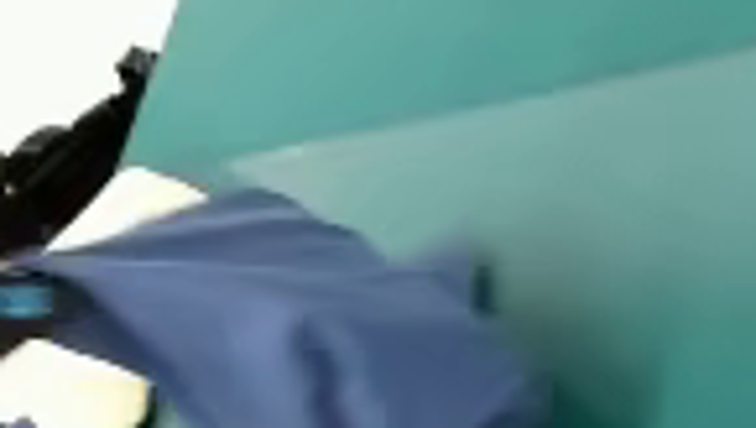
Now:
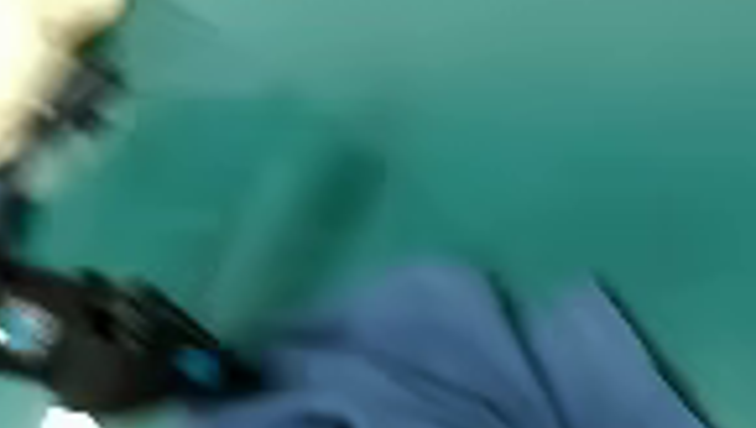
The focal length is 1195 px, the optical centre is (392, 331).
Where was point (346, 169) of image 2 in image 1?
hidden
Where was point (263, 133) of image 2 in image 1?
hidden
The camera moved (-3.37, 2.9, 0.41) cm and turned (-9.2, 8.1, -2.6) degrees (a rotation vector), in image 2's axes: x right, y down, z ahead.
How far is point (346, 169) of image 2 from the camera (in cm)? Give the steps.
Same point in image 1: hidden, so can't triangulate
Estimated depth ≈ 67.3 cm
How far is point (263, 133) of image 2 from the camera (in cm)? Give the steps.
Same point in image 1: hidden, so can't triangulate
Estimated depth ≈ 72.1 cm
